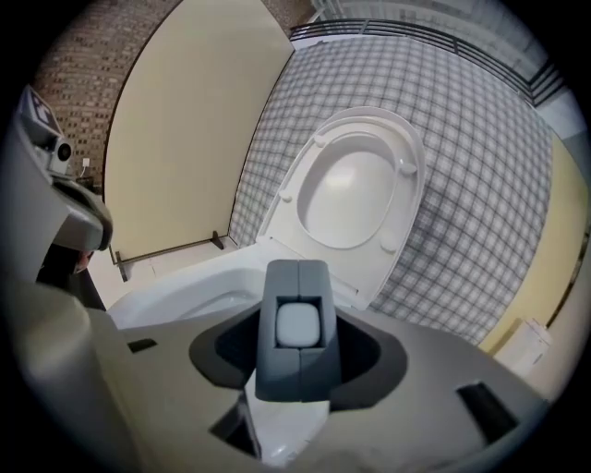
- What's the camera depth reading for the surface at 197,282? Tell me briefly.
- Estimated at 9.3 inches.
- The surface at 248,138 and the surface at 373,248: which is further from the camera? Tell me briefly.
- the surface at 248,138
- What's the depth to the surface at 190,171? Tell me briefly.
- About 27.1 inches.
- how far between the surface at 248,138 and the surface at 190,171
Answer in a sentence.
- I'd say 19.3 inches.
